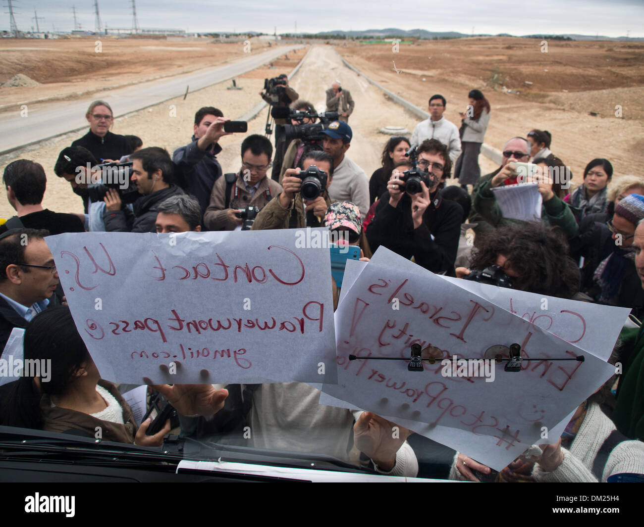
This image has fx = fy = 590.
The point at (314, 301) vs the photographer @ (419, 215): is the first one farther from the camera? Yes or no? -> No.
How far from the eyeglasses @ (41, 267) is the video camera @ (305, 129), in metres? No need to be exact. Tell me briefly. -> They're about 1.9m apart.
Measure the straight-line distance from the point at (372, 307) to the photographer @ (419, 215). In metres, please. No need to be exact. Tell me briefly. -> 1.1m or so.
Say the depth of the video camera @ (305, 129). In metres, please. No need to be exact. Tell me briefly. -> 3.6m or so.
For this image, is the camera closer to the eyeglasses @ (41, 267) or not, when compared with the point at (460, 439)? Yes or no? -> No.
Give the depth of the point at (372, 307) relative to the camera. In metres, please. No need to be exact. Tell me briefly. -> It's 1.5m away.
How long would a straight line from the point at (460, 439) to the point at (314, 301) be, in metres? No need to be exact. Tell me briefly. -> I'd say 0.5m.
